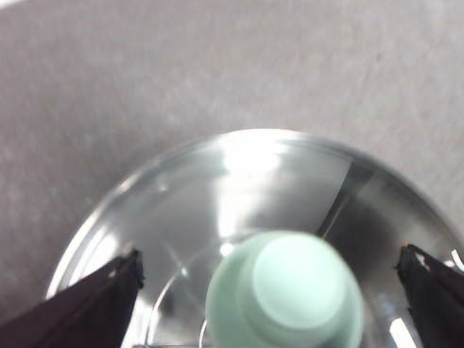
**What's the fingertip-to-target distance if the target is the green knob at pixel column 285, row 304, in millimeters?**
13 millimeters

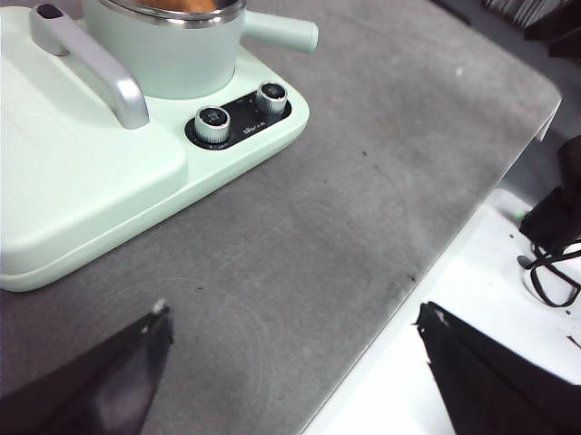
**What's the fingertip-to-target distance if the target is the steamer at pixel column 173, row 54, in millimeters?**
331 millimeters

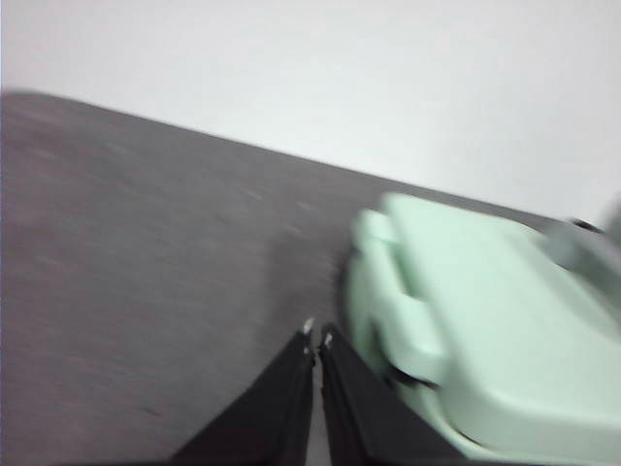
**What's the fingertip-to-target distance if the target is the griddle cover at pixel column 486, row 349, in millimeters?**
150 millimeters

